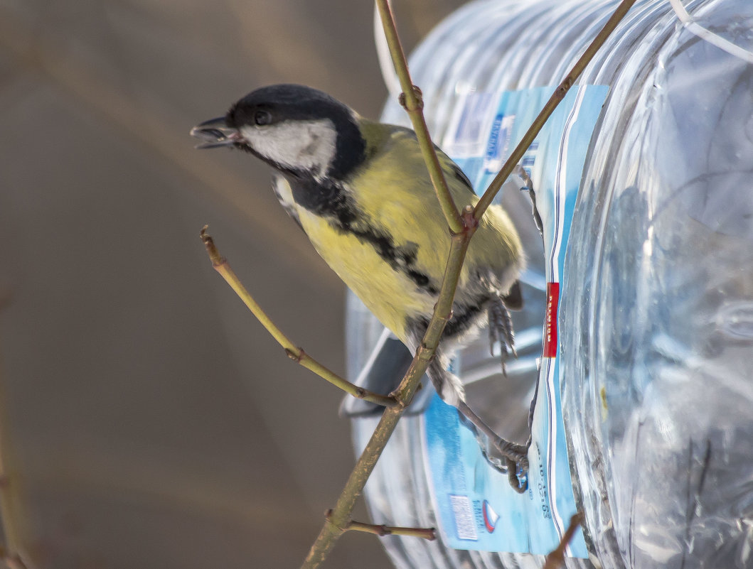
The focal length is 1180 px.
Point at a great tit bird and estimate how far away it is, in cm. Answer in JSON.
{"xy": [381, 219], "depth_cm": 23.7}
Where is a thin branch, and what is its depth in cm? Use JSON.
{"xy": [281, 337], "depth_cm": 20.0}
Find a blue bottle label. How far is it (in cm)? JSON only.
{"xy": [456, 446], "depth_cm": 29.4}
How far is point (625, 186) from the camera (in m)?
0.251
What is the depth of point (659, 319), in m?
0.251
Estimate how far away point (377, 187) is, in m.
0.239
